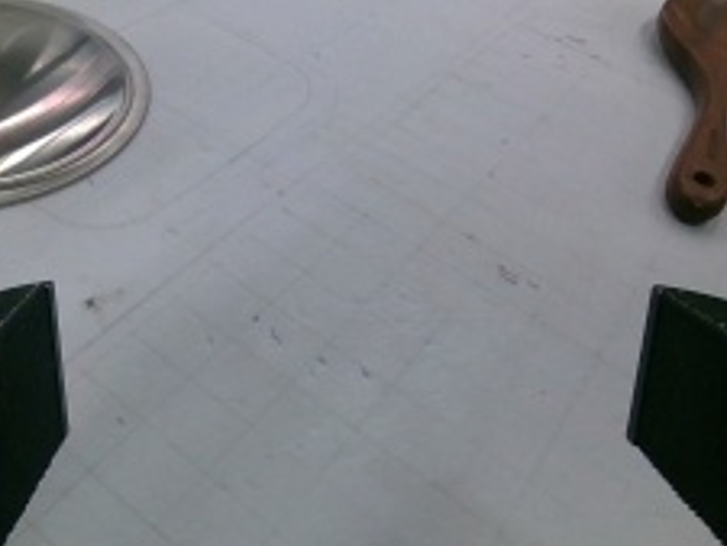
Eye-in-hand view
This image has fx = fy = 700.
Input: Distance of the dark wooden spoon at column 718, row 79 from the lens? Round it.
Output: ~0.37 metres
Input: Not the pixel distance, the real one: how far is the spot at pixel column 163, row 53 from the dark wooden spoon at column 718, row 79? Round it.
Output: ~0.27 metres
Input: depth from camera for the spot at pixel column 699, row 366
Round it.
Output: ~0.09 metres
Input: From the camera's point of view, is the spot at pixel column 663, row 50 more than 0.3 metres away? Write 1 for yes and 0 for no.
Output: 1
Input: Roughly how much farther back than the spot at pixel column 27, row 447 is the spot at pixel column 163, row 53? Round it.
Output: ~0.23 metres
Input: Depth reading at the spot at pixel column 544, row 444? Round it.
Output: ~0.22 metres
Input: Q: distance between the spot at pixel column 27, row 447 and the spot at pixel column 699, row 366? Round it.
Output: ~0.08 metres
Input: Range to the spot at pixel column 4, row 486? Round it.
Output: ~0.07 metres
